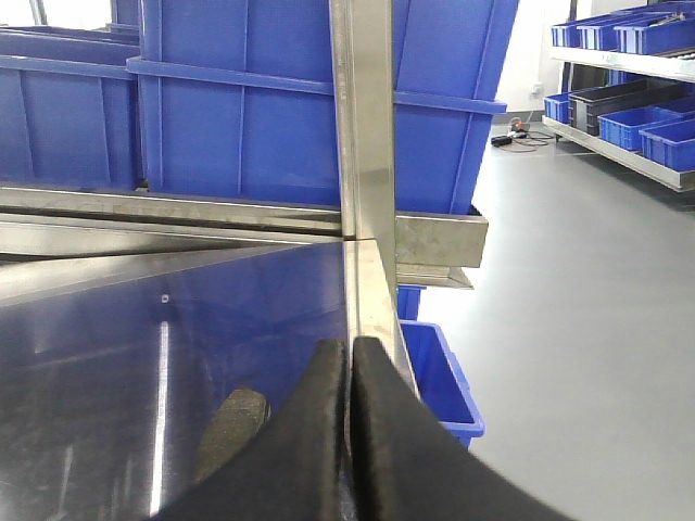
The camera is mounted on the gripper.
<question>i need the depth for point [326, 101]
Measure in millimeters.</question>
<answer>676 millimeters.</answer>
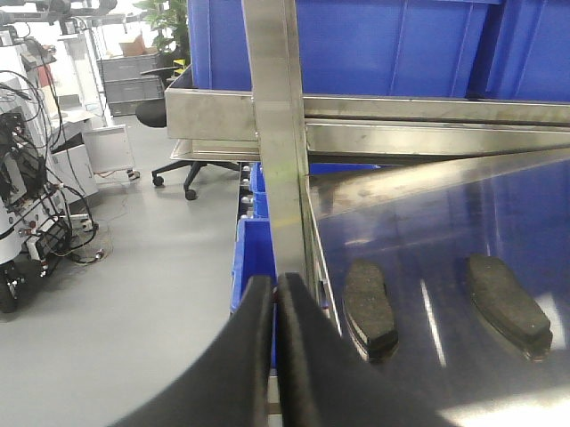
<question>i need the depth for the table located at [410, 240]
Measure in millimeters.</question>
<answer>438 millimeters.</answer>
